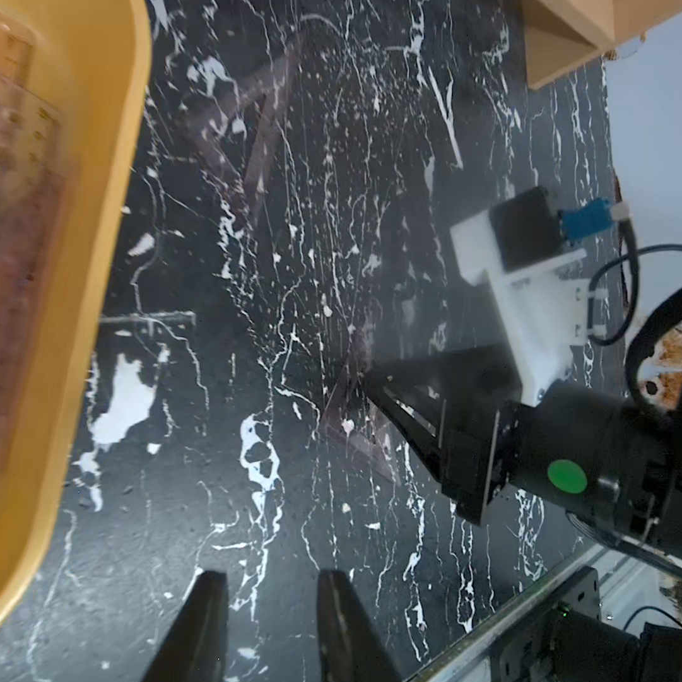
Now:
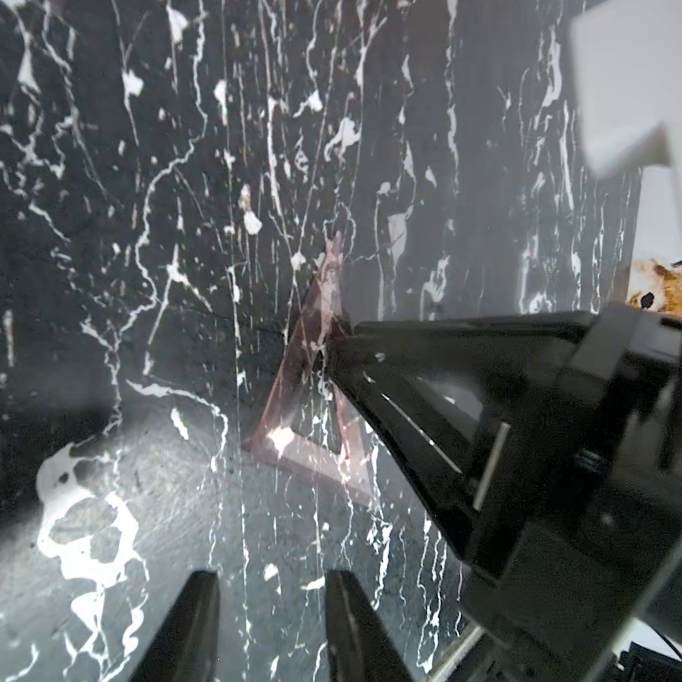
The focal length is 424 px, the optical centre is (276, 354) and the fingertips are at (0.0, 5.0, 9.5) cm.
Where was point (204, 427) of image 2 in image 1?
[308, 414]
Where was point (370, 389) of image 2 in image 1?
[388, 398]
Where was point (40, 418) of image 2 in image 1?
[242, 400]
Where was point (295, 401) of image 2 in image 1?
[353, 406]
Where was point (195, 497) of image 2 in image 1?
[305, 452]
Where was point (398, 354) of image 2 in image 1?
[407, 373]
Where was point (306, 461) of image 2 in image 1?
[362, 442]
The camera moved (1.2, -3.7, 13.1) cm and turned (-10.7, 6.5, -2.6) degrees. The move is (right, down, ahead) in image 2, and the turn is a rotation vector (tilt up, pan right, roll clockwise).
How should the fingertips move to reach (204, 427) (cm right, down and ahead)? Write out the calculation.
Match in image 1: (308, 414)
Lens distortion: small
Without the rotation = (308, 414) rotated by (10.7, -6.5, 2.6) degrees = (259, 335)
Parallax in y = 335 - 427 = -92 px
Pixels from centre = 335 - 354 = -19 px
Depth = (focal length * move down - pixels from centre * move ahead) / parallax = (424 * (-3.7) - (-19) * 13.1) / (-92) = (-1568.8 - (-248.9)) / (-92) = -1319.9 / (-92) = 14.3 cm
Right of the camera ≈ -2.4 cm
Down from the camera ≈ 2.3 cm
From the fingertips = (right, down, depth) - fingertips = (-2.4, 2.3, 14.3) - (0.0, 5.0, 9.5) = (-2.4, -2.7, 4.8) cm
Is that point where the fingertips would close? no
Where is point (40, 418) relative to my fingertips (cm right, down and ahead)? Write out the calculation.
Match in image 1: (242, 400)
Lens distortion: small
Without the rotation = (242, 400) rotated by (10.7, -6.5, 2.6) degrees = (193, 318)
Parallax in x = 193 - 40 = 153 px
Pixels from centre = 193 - 276 = -83 px
Depth = (focal length * move right - pixels from centre * move ahead) / parallax = (424 * 1.2 - (-83) * 13.1) / 153 = (508.8 - (-1087.3)) / 153 = 1596.1 / 153 = 10.4 cm
Right of the camera = (x - centre x) * depth / focal length = (40 - 276) * 10.4 / 424 = -5.8 cm
Down from the camera = (y - centre y) * depth / focal length = (418 - 354) * 10.4 / 424 = 1.6 cm
From the fingertips = (right, down, depth) - fingertips = (-5.8, 1.6, 10.4) - (0.0, 5.0, 9.5) = (-5.8, -3.4, 0.9) cm
Is that point where the fingertips would close? no
